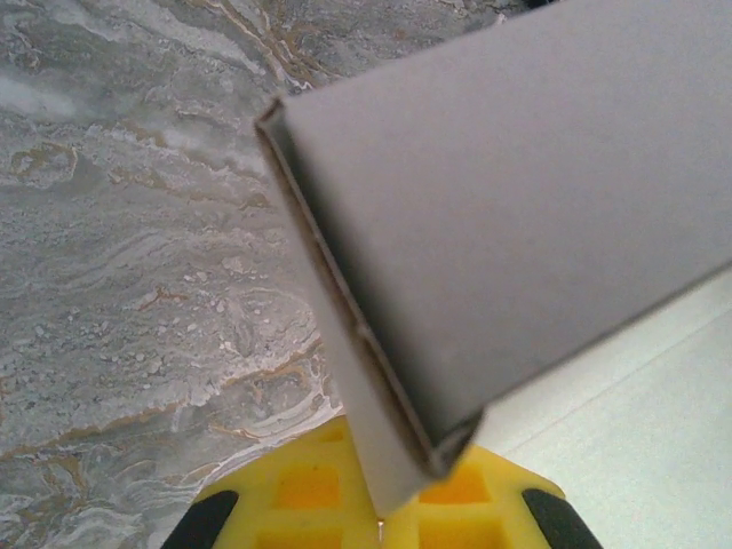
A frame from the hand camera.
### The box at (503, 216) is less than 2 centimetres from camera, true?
nope

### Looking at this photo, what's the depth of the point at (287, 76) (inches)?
9.1 inches

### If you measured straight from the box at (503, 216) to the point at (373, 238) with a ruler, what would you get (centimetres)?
1.7 centimetres

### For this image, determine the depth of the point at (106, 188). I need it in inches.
7.4 inches

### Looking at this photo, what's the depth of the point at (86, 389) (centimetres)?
18.4 centimetres

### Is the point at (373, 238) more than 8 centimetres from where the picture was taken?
nope

